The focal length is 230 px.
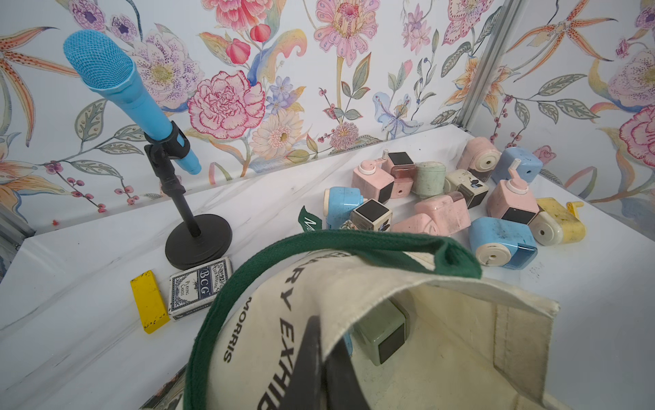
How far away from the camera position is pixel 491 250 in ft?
1.221

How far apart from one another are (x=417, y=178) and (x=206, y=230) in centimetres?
42.0

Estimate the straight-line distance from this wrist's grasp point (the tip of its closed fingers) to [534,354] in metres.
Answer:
0.134

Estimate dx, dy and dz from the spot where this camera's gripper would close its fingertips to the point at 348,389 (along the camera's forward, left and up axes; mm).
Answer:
(-34, -6, 3)

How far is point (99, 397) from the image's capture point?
27.2 cm

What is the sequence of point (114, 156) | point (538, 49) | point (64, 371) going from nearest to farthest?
1. point (64, 371)
2. point (114, 156)
3. point (538, 49)

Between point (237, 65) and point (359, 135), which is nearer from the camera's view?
point (237, 65)

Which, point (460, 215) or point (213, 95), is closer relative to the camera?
point (460, 215)

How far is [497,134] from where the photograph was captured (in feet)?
2.389

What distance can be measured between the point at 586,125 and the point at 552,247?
0.331 m

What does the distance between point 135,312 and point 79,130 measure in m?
0.318

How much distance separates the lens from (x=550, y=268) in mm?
400

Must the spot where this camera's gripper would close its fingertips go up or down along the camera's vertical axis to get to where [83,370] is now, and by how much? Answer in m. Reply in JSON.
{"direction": "down", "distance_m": 0.152}

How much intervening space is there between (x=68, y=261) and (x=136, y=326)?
20.0cm

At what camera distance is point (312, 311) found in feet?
0.300

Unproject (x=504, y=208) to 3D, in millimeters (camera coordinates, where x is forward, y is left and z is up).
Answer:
(428, -336, -15)

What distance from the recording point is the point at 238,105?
0.481 m

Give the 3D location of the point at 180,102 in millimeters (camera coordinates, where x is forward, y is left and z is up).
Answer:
(436, 274, 173)

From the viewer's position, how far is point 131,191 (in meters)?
0.498

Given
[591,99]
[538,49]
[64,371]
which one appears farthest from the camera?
[538,49]

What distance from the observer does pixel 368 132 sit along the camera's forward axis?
2.208 ft

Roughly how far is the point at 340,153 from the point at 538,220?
0.463 m

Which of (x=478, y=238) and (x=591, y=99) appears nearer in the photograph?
(x=478, y=238)

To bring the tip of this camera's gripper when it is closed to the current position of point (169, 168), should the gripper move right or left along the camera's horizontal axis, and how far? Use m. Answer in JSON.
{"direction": "left", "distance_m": 0.214}

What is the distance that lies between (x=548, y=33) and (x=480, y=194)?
0.447 meters

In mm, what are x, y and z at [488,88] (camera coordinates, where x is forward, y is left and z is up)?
(720, -515, 327)

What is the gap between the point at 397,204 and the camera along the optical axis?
498mm
